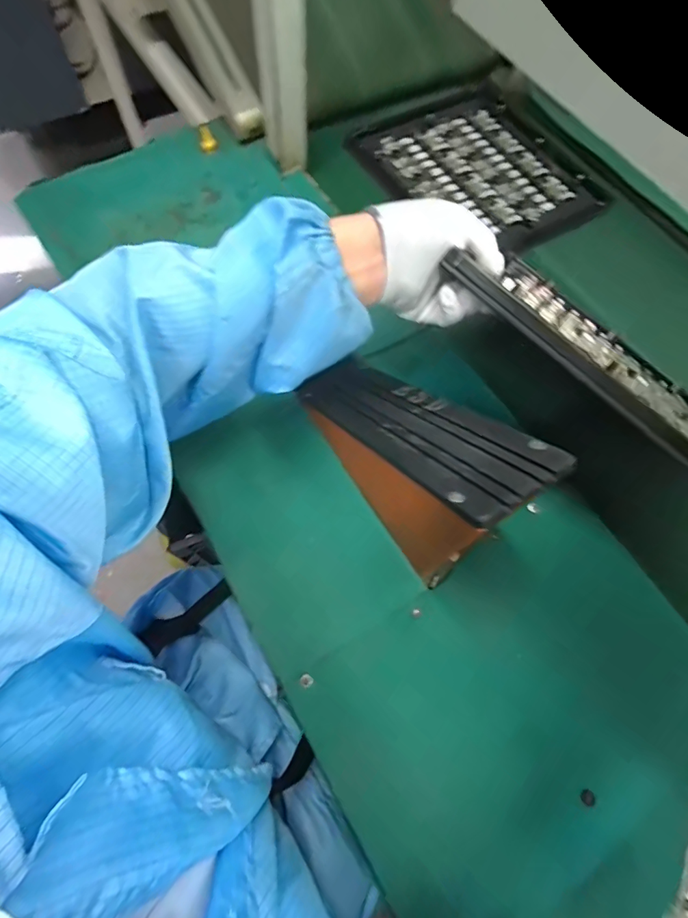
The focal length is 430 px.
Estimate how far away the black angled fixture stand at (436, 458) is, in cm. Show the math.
Edge pixels: (344, 359), (490, 531)
Actual size ~ 19.0 cm
Apparent size = sqrt((490 - 344)**2 + (531 - 359)**2) = 226 px
Depth = focal length * actual size / apparent size = 430 * 19.0 / 226 = 36.2 cm
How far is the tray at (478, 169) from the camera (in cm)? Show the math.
Edge pixels: (347, 141), (608, 203)
Actual size ~ 39.3 cm
Apparent size = sqrt((608 - 347)**2 + (203 - 141)**2) = 268 px
Depth = focal length * actual size / apparent size = 430 * 39.3 / 268 = 63.1 cm
